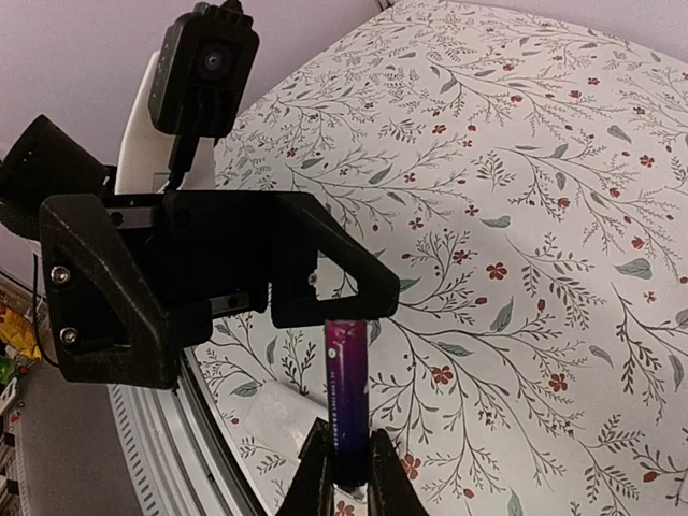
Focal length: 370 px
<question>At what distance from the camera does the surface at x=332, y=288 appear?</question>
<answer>around 13.6 in</answer>
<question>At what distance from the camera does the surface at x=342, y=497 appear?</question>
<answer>around 9.4 in</answer>
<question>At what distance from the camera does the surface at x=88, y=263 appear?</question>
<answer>around 3.3 in</answer>
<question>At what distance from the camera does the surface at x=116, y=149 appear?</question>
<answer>around 23.1 in</answer>
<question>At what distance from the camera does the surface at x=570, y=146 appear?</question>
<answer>around 12.4 in</answer>
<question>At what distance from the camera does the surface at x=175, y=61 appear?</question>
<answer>around 4.5 in</answer>
